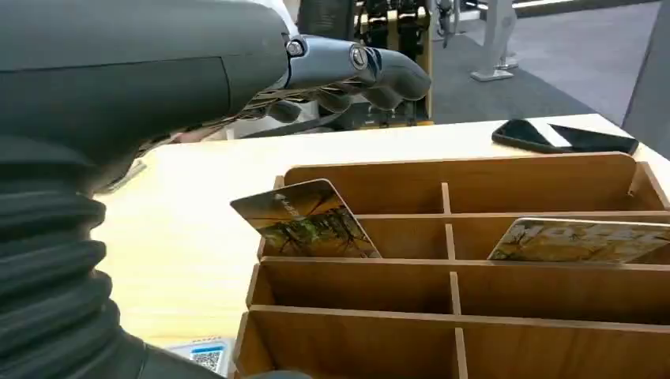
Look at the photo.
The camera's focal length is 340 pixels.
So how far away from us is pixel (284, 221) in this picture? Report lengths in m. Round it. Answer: About 0.17 metres.
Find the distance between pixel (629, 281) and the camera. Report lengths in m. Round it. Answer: Roughly 0.15 metres.
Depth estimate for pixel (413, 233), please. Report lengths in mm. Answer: It's about 182 millimetres away.
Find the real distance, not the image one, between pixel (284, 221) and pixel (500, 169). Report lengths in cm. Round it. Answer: Best guess: 12 centimetres.
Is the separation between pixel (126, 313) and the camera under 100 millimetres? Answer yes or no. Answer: No.
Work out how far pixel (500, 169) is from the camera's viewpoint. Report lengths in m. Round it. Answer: 0.19 metres.
